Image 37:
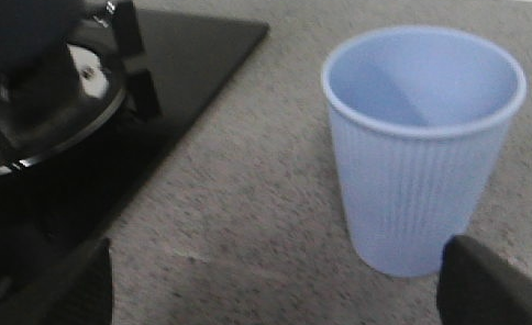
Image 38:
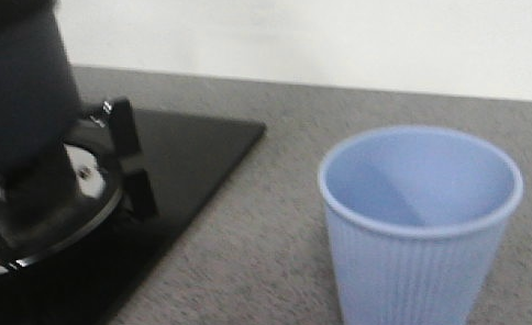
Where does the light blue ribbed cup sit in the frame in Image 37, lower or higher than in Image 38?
Higher
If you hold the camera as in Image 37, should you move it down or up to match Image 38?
Up
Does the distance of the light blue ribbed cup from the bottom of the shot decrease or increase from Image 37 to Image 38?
Decrease
